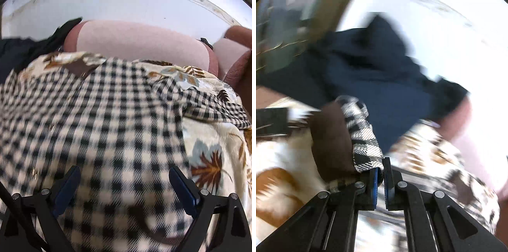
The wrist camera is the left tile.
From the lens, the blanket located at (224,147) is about 185 mm away.
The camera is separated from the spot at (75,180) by 93 mm.
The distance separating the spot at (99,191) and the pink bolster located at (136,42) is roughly 531 mm.
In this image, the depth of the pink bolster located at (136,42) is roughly 420 mm.
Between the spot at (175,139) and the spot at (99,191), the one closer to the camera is the spot at (99,191).
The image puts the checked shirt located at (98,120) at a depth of 195 mm.
